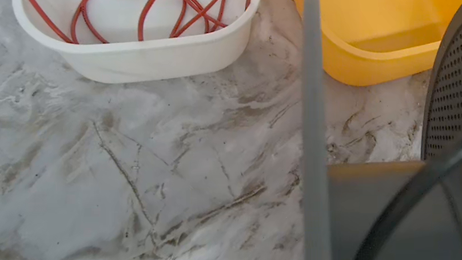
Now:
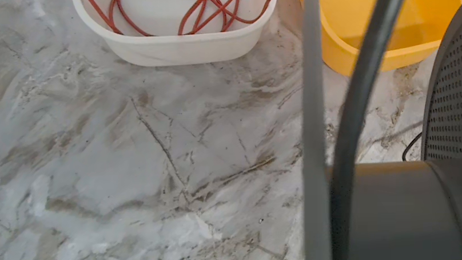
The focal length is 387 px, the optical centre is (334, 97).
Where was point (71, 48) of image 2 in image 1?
[26, 67]
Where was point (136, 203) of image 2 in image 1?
[91, 250]
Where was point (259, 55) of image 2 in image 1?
[247, 65]
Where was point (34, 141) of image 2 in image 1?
out of view
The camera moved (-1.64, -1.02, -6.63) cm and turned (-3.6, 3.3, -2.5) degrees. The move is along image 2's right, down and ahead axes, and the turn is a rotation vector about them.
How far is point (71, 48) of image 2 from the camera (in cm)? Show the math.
Match in image 1: (26, 67)
Lens distortion: small
With the camera's turn undone = (26, 67) rotated by (3.6, -3.3, 2.5) degrees = (-13, 26)
Disparity in x = -13 - 71 = -84 px
Pixels from centre = -13 - 334 = -347 px
Depth = (focal length * move right - pixels from centre * move ahead) / disparity = (387 * (-1.64) - (-347) * (-6.63)) / (-84) = (-634.68 - 2300.61) / (-84) = -2935.29 / (-84) = 34.9 cm
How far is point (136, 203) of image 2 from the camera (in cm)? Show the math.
Match in image 1: (91, 250)
Lens distortion: small, but non-square pixels can throw off triangulation
Depth by eye: about 31.7 cm
